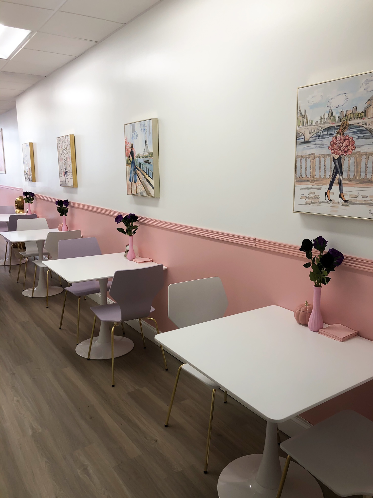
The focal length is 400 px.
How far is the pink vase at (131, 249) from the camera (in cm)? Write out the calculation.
Endpoints: (129, 235), (131, 260)
True span ~ 21.6 cm
Span in pixels = sqrt((131 - 129)**2 + (260 - 235)**2) = 25 px
Distance = focal length * true span / span in pixels = 400 * 21.6 / 25 = 345.6 cm
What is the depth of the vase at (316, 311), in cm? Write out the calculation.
Endpoints: (315, 286), (315, 331)
True span ~ 22.1 cm
Span in pixels = 331 - 286 = 45 px
Distance = focal length * true span / span in pixels = 400 * 22.1 / 45 = 196.4 cm
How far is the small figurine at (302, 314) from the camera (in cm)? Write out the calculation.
Endpoints: (306, 300), (299, 324)
True span ~ 12.7 cm
Span in pixels = sqrt((306 - 299)**2 + (324 - 300)**2) = 25 px
Distance = focal length * true span / span in pixels = 400 * 12.7 / 25 = 203.2 cm
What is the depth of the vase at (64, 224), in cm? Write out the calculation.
Endpoints: (63, 215), (64, 231)
True span ~ 20.1 cm
Span in pixels = sqrt((64 - 63)**2 + (231 - 215)**2) = 16 px
Distance = focal length * true span / span in pixels = 400 * 20.1 / 16 = 502.5 cm
